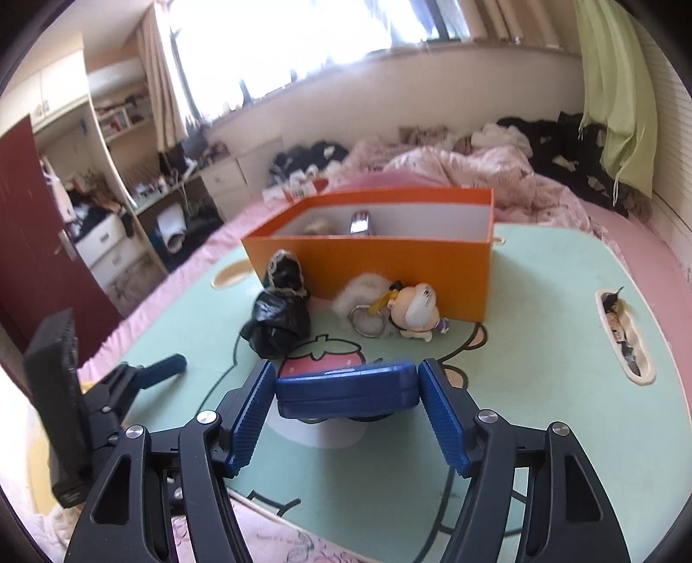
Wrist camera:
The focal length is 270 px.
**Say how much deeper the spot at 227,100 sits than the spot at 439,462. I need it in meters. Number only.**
1.32

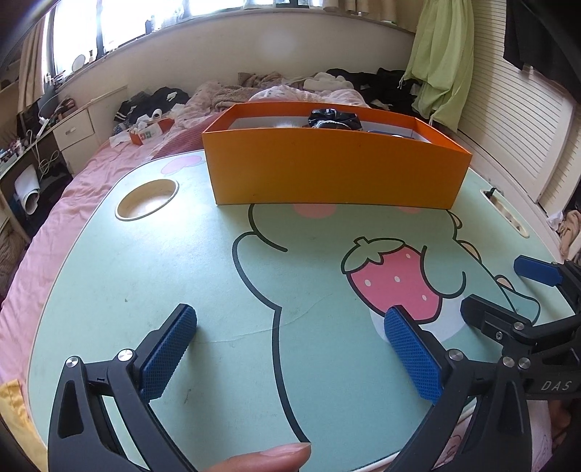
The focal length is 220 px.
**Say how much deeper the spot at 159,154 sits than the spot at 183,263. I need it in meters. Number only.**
0.16

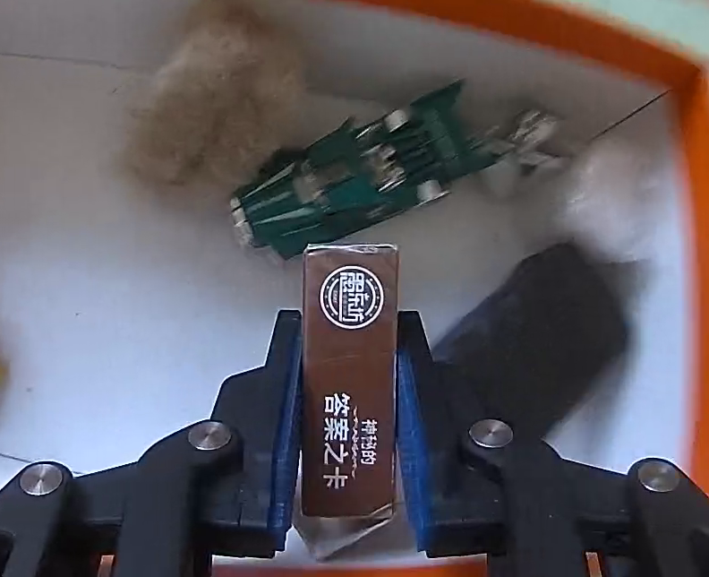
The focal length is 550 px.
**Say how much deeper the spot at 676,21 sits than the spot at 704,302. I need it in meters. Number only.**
0.09

